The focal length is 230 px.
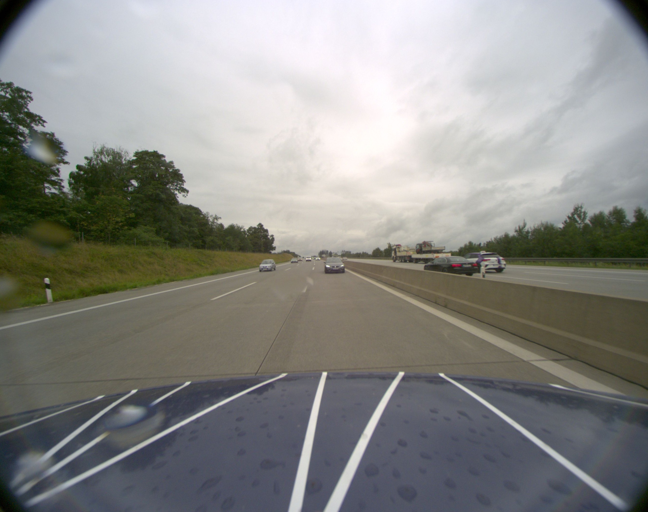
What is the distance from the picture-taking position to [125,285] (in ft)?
47.5

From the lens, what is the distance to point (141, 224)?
118 feet

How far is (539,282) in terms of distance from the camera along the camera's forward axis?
38.3 ft

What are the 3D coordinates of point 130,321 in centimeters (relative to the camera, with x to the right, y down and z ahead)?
(-567, 182, 662)

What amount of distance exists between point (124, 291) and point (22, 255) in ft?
23.9

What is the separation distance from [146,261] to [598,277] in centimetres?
3469

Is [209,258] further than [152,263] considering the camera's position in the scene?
Yes

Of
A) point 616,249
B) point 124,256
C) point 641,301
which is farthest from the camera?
point 616,249

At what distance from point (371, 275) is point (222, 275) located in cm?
1591

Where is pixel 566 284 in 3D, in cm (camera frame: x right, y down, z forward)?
(1139, 121, 1076)

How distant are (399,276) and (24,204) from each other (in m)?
32.2

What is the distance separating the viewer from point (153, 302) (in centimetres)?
946

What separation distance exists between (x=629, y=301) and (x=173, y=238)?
1957 inches

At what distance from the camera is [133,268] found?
20.4 metres

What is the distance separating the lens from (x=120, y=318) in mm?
6941

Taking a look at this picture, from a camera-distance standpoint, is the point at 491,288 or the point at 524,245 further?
the point at 524,245

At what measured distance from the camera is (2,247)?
13607 millimetres

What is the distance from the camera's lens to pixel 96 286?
49.8ft

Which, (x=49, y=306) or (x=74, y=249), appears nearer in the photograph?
(x=49, y=306)

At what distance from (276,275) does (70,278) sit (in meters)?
13.5

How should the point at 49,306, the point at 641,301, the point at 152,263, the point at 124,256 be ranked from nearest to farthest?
the point at 641,301
the point at 49,306
the point at 124,256
the point at 152,263

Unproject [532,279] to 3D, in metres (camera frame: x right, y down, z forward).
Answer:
(11.56, 1.19, 12.71)

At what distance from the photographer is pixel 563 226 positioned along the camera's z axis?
54.2 m
